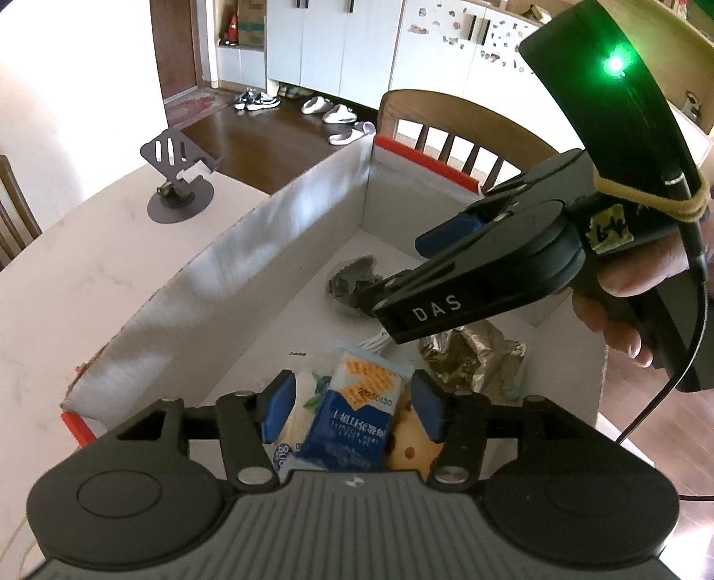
Operator: is the camera less than 10 centimeters away from the table near column 67, row 286
(yes/no)
Robot: no
Operator: What's the camera's distance to the dark phone stand near column 178, row 187 in centimeters? Answer in a sentence.
Robot: It's about 28.1 centimeters away.
Operator: What's the camera depth reading for the surface at column 362, row 191 in centimeters? Answer in a sentence.
Robot: It's about 28.2 centimeters away.
Operator: Checking: how far is the box near column 276, row 250 from my camera right now in centimeters? Answer in a sentence.
Robot: It's roughly 21.5 centimeters from the lens.
Operator: Please tell me the depth of the blue snack packet near column 352, row 423 as seen from the camera. Answer in centimeters. Tell me briefly.
Robot: 16.5 centimeters.
Operator: depth of the surface at column 259, row 139 relative to the surface at column 223, row 329, how much more
Answer in centimeters. Tell me briefly.
Robot: About 158.4 centimeters further away.
Operator: whether the surface at column 493, row 147 is farther from the viewer than the surface at column 539, row 507
(yes/no)
Robot: yes
